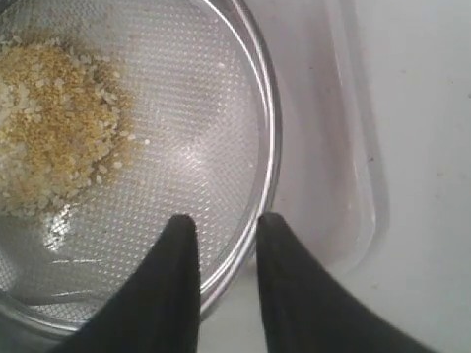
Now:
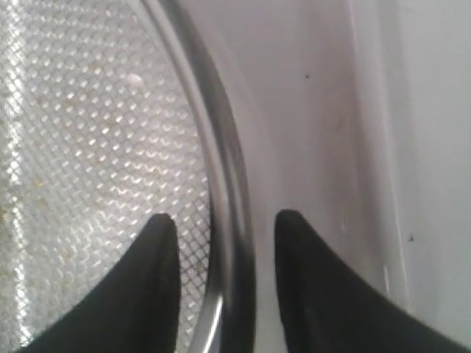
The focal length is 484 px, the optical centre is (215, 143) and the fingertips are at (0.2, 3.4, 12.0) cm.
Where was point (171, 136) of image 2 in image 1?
[241, 96]
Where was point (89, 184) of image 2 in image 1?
[189, 125]
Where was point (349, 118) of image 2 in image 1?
[333, 88]
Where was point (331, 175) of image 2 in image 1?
[324, 117]
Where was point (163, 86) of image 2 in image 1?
[237, 70]
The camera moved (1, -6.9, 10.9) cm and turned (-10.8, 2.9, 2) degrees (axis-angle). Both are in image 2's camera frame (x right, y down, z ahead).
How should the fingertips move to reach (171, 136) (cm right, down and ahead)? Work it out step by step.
In image 1: (241, 96)
Lens distortion: small
Corrected for the turn = (241, 96) rotated by (10.8, -2.9, -2) degrees = (214, 1)
Shift in y = 1 - 136 = -135 px
Pixels from centre = 1 - 143 = -142 px
Depth = (focal length · move down - pixels from centre · move ahead) / shift = (484 · (-6.9) - (-142) · 10.9) / (-135) = (-3339.6 - (-1547.8)) / (-135) = -1791.8 / (-135) = 13.3 cm
Right of the camera = (x - centre x) · depth / focal length = (171 - 215) · 13.3 / 484 = -1.2 cm
Down from the camera = (y - centre y) · depth / focal length = (136 - 143) · 13.3 / 484 = -0.2 cm
Offset = (right, down, depth) - fingertips = (-1.2, -0.2, 13.3) - (0.2, 3.4, 12.0) = (-1.4, -3.6, 1.3) cm
Between the fingers? no
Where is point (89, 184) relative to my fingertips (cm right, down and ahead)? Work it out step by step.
In image 1: (189, 125)
Lens distortion: small
Corrected for the turn = (189, 125) rotated by (10.8, -2.9, -2) degrees = (161, 33)
Shift in y = 33 - 184 = -151 px
Pixels from centre = 33 - 143 = -110 px
Depth = (focal length · move down - pixels from centre · move ahead) / shift = (484 · (-6.9) - (-110) · 10.9) / (-151) = (-3339.6 - (-1199)) / (-151) = -2140.6 / (-151) = 14.2 cm
Right of the camera = (x - centre x) · depth / focal length = (89 - 215) · 14.2 / 484 = -3.7 cm
Down from the camera = (y - centre y) · depth / focal length = (184 - 143) · 14.2 / 484 = 1.2 cm
Offset = (right, down, depth) - fingertips = (-3.7, 1.2, 14.2) - (0.2, 3.4, 12.0) = (-3.9, -2.2, 2.2) cm
Between the fingers? no
